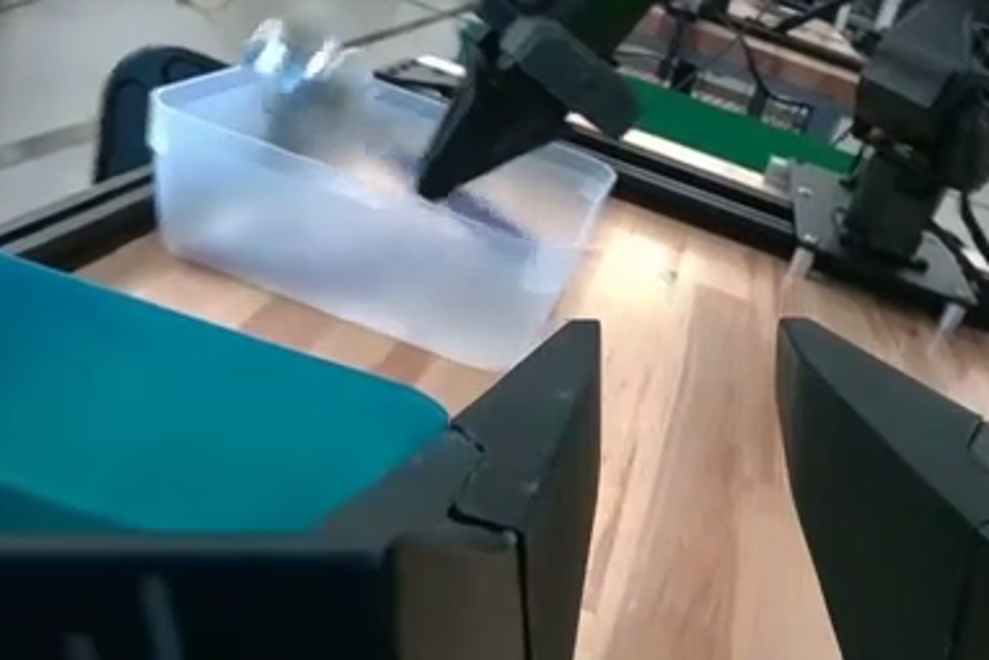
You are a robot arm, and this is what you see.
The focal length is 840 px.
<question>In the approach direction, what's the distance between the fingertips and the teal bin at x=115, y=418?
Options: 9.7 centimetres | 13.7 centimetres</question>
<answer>9.7 centimetres</answer>
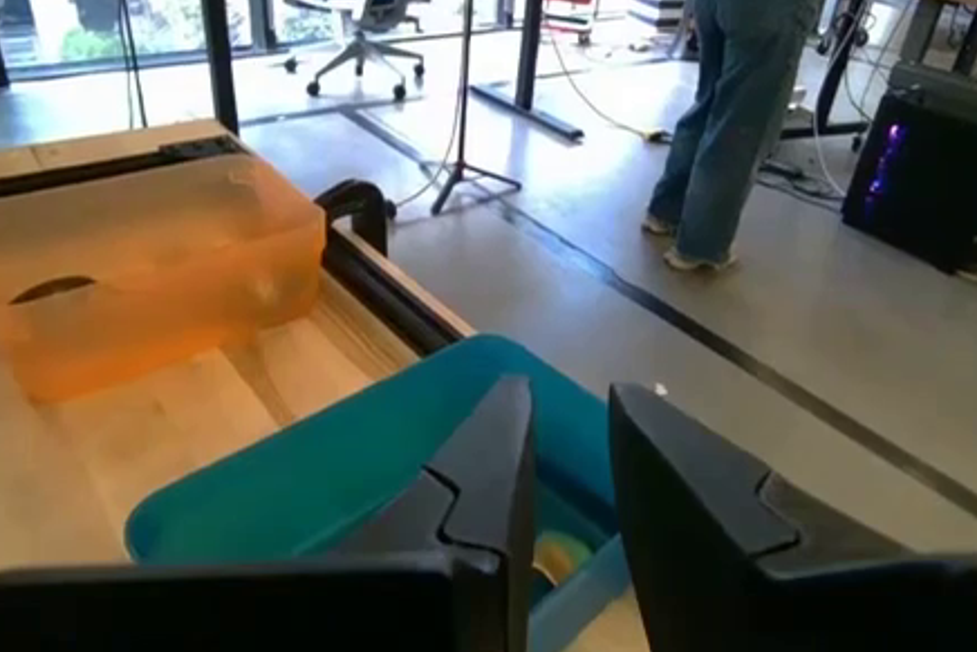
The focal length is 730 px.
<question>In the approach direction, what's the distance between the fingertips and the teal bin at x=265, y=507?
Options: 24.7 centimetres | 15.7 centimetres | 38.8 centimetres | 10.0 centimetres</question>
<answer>15.7 centimetres</answer>
